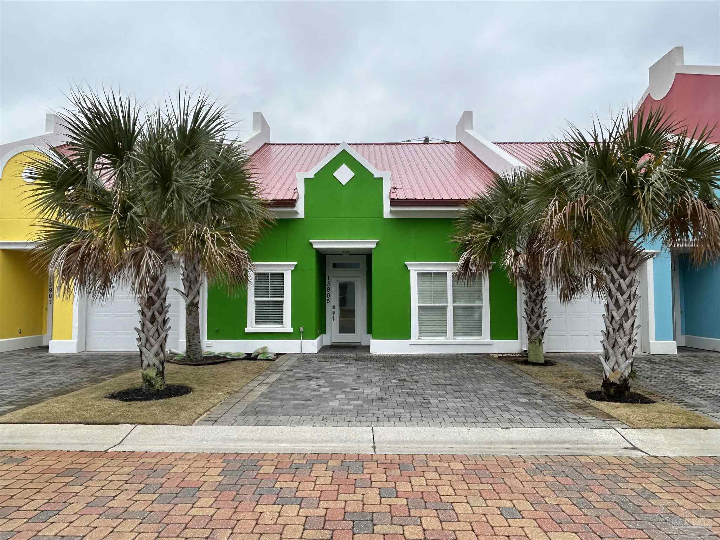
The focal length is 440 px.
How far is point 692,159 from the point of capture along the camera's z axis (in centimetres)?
662

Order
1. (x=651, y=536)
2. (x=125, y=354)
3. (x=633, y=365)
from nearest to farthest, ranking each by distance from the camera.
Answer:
(x=651, y=536), (x=633, y=365), (x=125, y=354)

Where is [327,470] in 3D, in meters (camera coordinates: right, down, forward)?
(-0.35, 2.17, 4.70)

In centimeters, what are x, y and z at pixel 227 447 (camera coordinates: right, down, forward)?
(-165, 221, 541)

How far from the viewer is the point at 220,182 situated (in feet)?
26.5

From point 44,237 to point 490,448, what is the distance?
764cm

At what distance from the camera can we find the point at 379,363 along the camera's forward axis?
11102 mm

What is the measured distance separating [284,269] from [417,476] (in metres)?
8.99

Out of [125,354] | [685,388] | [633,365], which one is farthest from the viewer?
[125,354]

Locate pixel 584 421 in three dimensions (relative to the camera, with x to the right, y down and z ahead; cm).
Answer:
(324, 218, 627)

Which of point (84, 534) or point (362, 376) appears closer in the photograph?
point (84, 534)

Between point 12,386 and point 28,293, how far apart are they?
7.27 m

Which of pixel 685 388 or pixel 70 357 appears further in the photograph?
pixel 70 357

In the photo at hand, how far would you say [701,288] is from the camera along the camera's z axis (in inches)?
546

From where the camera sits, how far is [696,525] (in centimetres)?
363

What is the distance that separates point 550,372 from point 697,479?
5322 mm

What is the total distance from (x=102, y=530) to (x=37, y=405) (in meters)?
4.56

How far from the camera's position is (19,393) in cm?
796

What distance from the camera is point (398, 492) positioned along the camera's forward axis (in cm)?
421

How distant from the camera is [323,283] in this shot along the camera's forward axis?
47.7ft

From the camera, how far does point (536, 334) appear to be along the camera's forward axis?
36.3ft

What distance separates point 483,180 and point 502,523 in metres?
12.2

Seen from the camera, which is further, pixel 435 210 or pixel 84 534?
pixel 435 210
